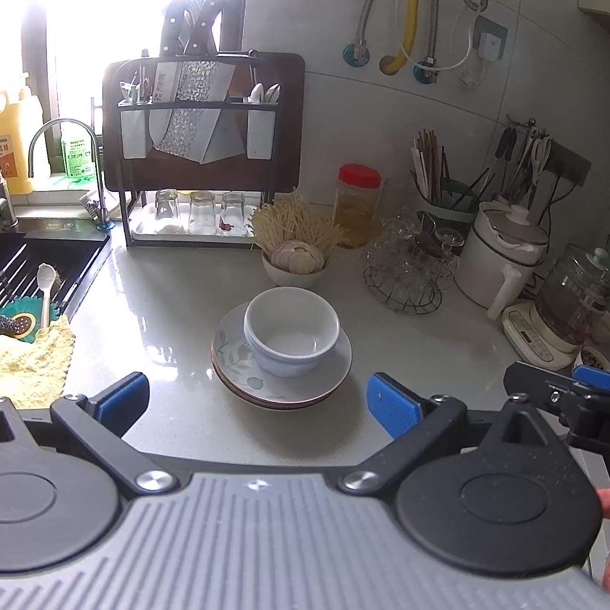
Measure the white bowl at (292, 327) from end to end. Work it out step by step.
Actual size ~ 12.5 cm
Edges: (256, 361), (320, 296)
Apparent size = sqrt((320 - 256)**2 + (361 - 296)**2) = 91 px
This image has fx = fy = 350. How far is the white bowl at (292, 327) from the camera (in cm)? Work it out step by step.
Depth = focal length * actual size / apparent size = 350 * 12.5 / 91 = 48.1 cm
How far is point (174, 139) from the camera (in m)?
0.573
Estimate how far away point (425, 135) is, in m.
0.621
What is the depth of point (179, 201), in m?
0.724
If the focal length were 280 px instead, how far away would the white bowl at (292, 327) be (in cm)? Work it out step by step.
Depth = focal length * actual size / apparent size = 280 * 12.5 / 91 = 38.5 cm
